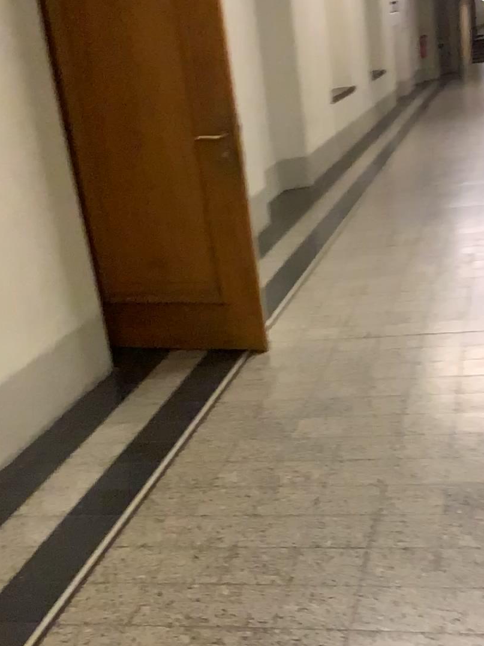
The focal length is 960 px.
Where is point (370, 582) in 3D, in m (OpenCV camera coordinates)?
(0.35, 0.70, 2.52)

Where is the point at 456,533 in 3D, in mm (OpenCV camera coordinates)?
(621, 606, 2702)

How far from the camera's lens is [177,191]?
4538 mm

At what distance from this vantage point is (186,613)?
249 centimetres

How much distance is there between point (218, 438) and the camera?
363 cm

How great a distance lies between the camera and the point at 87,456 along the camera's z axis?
3.63m

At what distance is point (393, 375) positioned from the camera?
13.2 feet

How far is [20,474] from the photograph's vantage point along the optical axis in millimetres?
3554

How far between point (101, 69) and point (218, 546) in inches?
102

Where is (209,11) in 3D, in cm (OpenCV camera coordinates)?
(-14, -135, 429)

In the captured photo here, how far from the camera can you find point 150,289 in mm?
4780

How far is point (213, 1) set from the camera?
4301 mm

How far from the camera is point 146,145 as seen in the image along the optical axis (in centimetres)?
455

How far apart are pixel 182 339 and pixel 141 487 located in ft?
5.28
